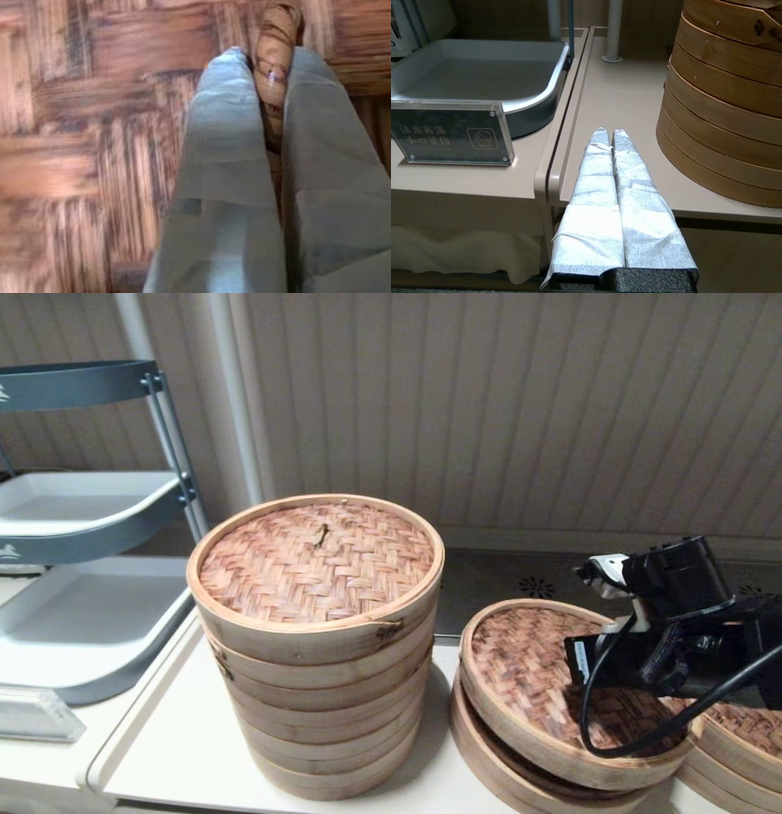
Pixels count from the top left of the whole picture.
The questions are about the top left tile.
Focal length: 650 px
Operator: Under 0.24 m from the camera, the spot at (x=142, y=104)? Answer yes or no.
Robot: yes
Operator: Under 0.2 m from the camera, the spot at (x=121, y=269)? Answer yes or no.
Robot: yes
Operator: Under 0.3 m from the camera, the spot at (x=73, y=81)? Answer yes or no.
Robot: yes
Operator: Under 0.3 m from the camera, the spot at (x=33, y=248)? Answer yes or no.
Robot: yes
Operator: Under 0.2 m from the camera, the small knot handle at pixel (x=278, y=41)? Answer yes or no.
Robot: yes
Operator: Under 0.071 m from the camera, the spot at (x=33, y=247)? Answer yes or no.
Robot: no
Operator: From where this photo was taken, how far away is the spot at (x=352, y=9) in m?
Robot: Close to 0.145 m.
